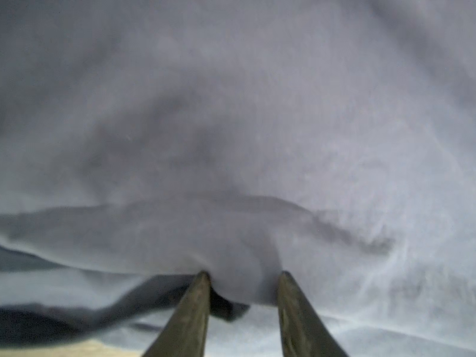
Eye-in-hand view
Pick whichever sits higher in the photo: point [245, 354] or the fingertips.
the fingertips
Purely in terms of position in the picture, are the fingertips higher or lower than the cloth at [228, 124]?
lower
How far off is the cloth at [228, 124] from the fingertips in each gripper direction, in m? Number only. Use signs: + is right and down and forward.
[-0.004, -0.065, +0.033]
